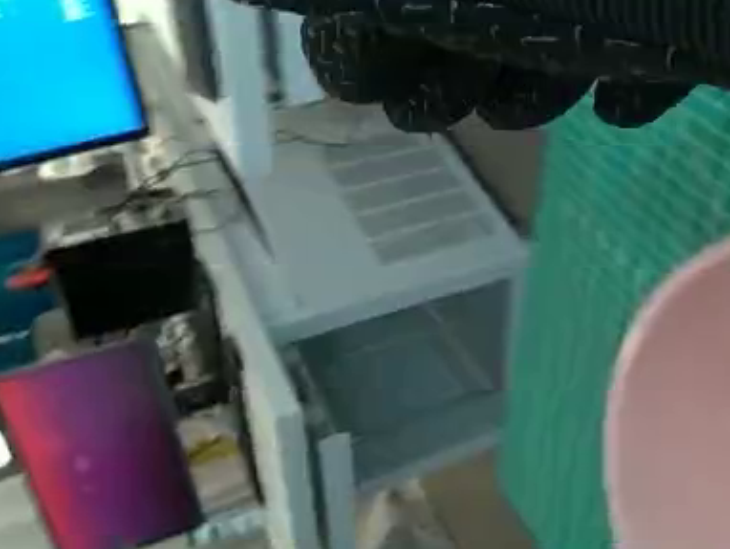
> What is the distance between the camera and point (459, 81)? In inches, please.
Roughly 4.6 inches.
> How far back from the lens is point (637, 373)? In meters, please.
Depth: 0.184 meters.
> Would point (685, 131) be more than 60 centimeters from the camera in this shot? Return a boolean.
false
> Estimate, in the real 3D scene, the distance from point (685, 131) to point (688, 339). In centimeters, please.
About 18.9 centimeters apart.
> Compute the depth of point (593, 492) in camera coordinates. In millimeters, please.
Maybe 451 millimeters.
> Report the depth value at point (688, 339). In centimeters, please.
It's 17.6 centimeters away.
